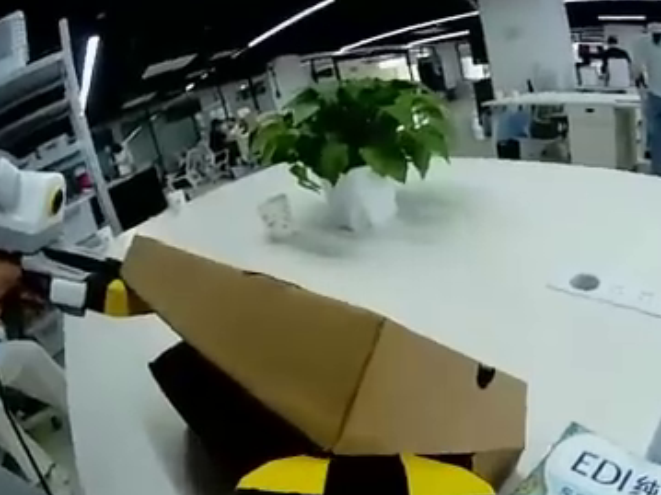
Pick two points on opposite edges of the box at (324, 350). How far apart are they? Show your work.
True size: about 3.6 cm
Edges: (297, 427), (342, 302)
Size in the image = sqrt((342 - 297)^2 + (427 - 302)^2) = 133 px
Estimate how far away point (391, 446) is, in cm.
10.2
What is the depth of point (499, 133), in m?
3.76
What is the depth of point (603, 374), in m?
0.31
